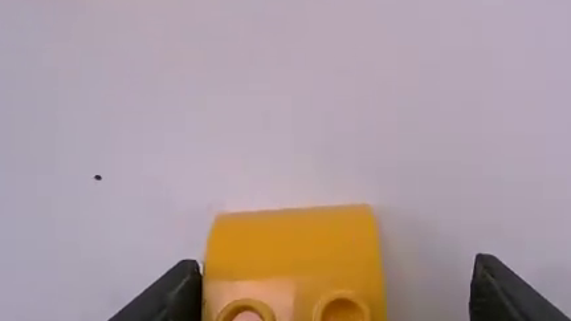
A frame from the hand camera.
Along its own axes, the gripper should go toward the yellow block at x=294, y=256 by 1 cm to the left and 1 cm up.
